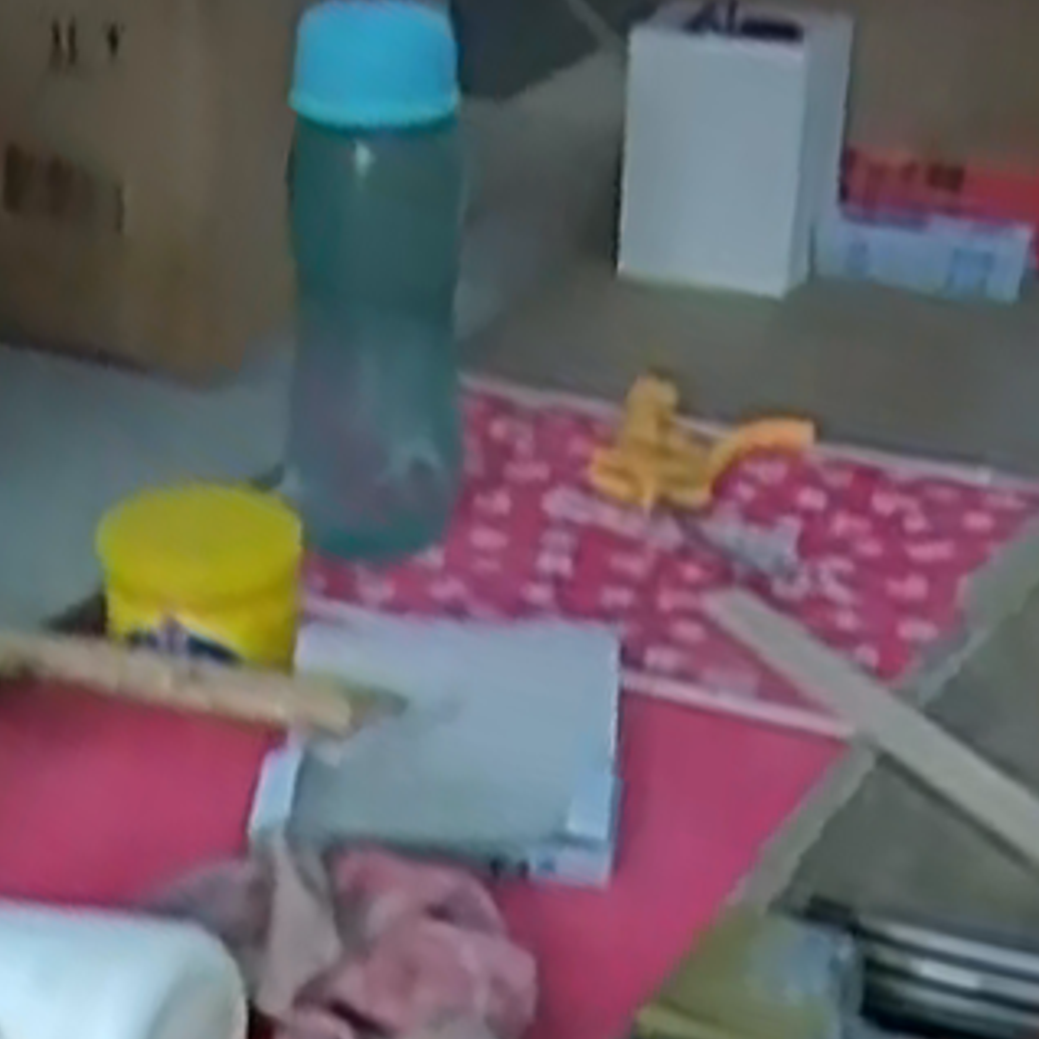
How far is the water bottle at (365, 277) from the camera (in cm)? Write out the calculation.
Endpoints: (376, 0), (372, 560)
Real size: about 26.6 cm
Size in pixels = sqrt((376 - 372)^2 + (560 - 0)^2) = 560 px
Focal length: about 2310 px
Distance = focal length * real size / size in pixels = 2310 * 26.6 / 560 = 109.7 cm
